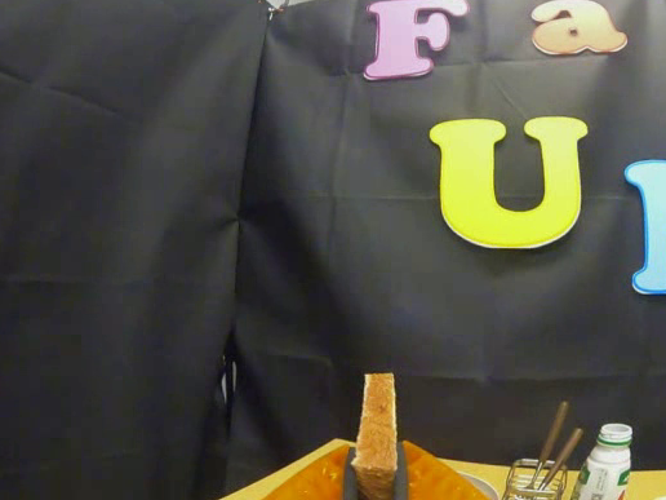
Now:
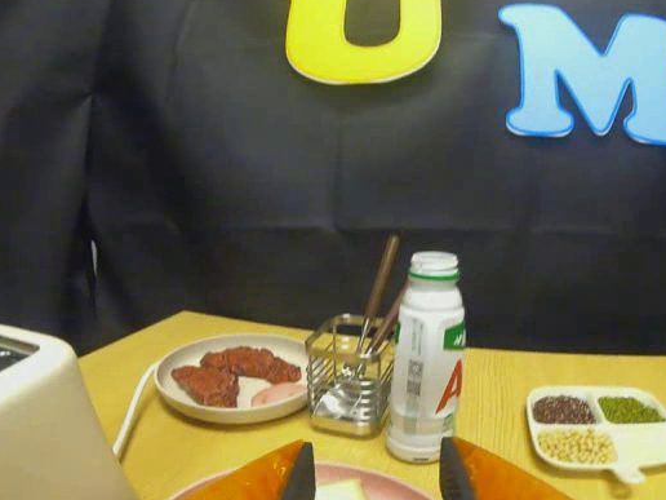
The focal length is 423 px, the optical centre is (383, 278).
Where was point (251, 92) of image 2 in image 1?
[411, 247]
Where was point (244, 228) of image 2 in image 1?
[404, 372]
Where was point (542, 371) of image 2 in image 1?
[658, 485]
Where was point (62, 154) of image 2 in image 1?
[213, 281]
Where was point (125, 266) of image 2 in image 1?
[274, 392]
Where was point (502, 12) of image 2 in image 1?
[628, 170]
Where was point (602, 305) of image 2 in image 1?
out of view
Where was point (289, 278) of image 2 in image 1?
[444, 417]
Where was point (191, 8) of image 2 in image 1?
[339, 148]
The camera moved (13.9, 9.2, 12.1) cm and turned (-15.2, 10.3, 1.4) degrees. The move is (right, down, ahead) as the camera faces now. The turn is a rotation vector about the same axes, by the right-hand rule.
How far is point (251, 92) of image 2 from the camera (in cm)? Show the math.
Match in image 1: (411, 247)
Lens distortion: too large to triangulate
Depth: about 65.7 cm
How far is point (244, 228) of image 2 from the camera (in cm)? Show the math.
Match in image 1: (404, 372)
Lens distortion: too large to triangulate
Depth: about 70.9 cm
